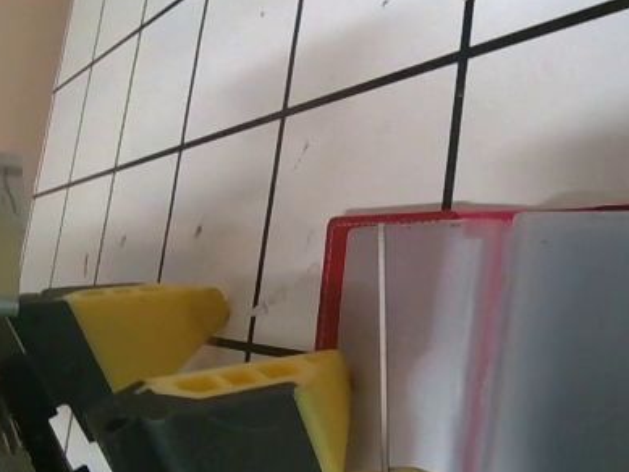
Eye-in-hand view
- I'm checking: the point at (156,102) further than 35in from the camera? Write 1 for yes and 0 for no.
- 0
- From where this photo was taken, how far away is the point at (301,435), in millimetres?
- 163mm.
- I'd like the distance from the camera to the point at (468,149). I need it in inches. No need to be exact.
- 7in.
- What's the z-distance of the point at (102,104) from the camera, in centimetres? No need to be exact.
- 49cm.
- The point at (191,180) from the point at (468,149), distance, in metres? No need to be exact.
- 0.19m.
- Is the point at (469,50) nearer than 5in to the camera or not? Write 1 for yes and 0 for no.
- 0
